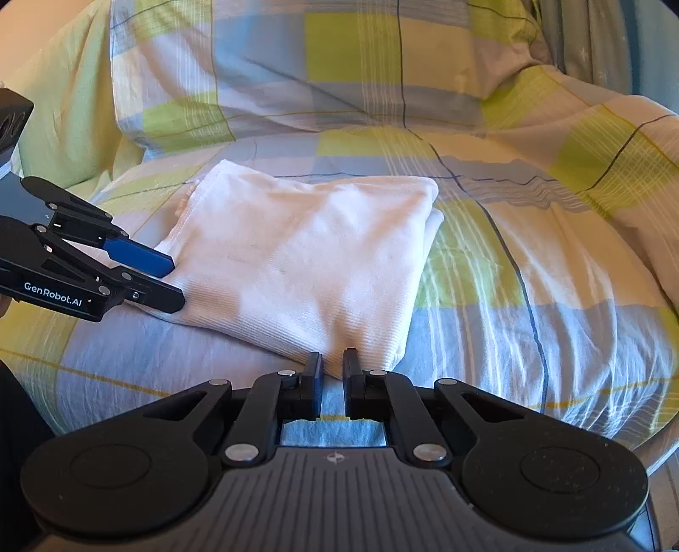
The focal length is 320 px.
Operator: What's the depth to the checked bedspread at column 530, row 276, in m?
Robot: 0.197
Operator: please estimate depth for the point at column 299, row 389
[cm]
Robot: 9.7
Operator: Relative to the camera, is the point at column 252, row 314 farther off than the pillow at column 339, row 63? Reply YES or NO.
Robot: NO.
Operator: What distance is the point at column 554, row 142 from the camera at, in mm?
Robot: 341
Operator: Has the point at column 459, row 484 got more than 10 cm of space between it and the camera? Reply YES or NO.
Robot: NO.
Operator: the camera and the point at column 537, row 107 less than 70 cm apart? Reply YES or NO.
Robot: YES.
